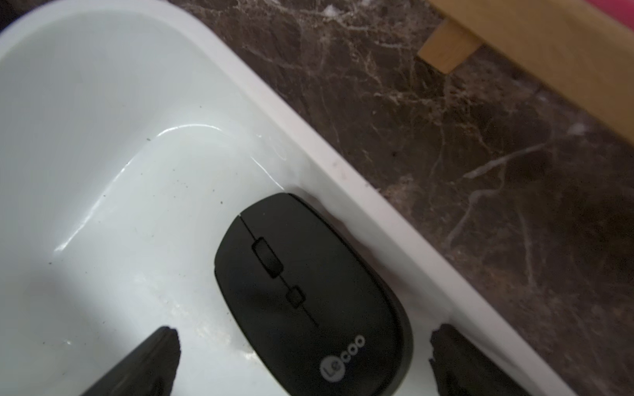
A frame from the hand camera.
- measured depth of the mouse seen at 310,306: 105 millimetres
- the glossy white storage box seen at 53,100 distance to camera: 89 millimetres
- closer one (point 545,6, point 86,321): Point 545,6
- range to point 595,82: 88 millimetres
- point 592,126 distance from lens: 140 millimetres
